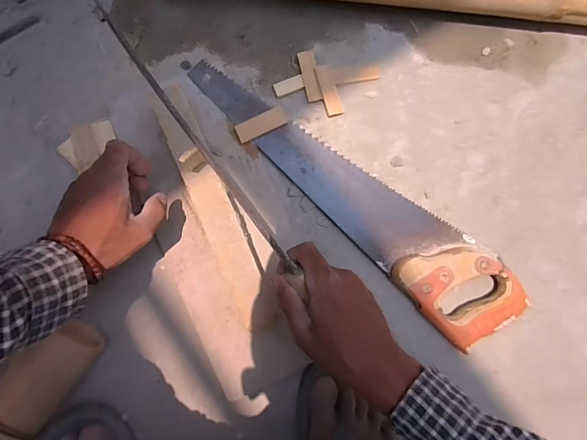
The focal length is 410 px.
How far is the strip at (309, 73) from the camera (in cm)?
52.7
